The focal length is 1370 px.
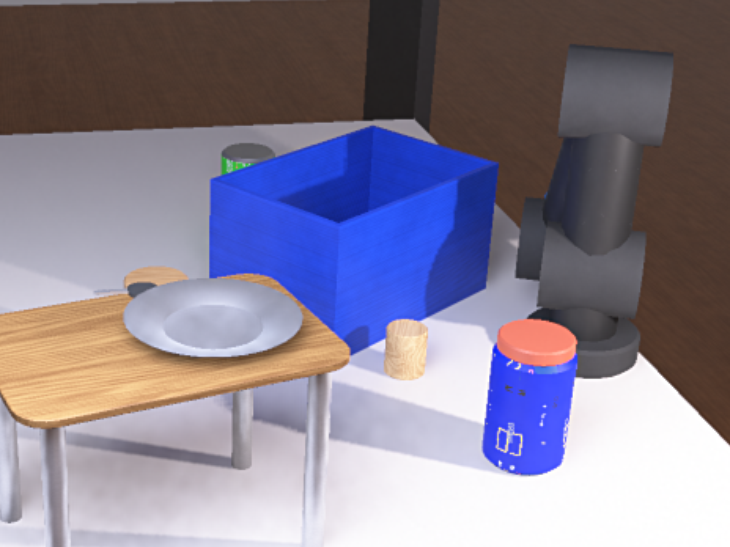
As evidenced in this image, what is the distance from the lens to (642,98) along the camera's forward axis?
4.738 ft

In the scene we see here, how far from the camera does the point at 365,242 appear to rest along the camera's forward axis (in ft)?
5.014

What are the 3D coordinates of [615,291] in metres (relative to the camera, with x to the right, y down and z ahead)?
(0.274, 0.020, 1.521)

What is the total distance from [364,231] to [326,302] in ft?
0.294

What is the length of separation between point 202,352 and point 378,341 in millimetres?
525

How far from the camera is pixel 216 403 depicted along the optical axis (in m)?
1.456

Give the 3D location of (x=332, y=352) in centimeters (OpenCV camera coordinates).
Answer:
(-2.7, 6.7, 114.8)

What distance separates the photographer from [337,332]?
153.9 cm

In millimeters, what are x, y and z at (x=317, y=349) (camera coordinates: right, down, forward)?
(-40, 64, 1151)

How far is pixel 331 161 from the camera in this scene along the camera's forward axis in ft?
5.747

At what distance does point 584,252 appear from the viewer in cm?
152.6

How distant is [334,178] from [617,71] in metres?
0.447

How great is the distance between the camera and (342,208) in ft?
5.908

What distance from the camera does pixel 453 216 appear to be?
1.653 metres

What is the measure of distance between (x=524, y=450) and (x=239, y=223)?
0.447 meters

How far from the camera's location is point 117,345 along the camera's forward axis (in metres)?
1.138
